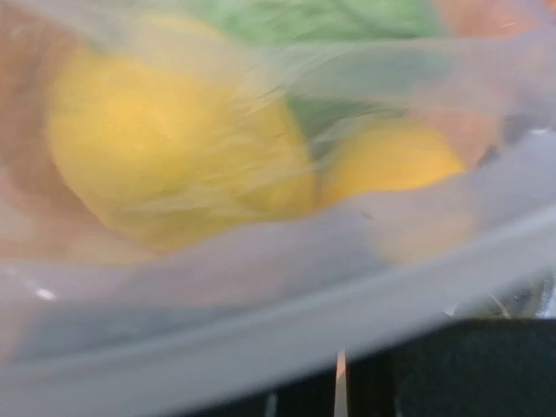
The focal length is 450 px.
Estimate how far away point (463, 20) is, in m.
0.332
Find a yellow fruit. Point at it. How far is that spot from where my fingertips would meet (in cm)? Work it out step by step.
Where the fingertips would meet: at (343, 230), depth ≈ 14.9 cm
Yellow fruit: at (178, 147), depth ≈ 19.5 cm
Ahead = object depth - fingertip depth = 19.5 - 14.9 = 4.6 cm
Right of the fingertips ≈ -7.2 cm
Down from the fingertips ≈ -3.0 cm
Total distance = √(ahead² + right² + down²) = √(4.6² + (-7.2)² + (-3.0)²) = 9.1 cm
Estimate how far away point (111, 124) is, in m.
0.185
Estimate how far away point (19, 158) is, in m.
0.188
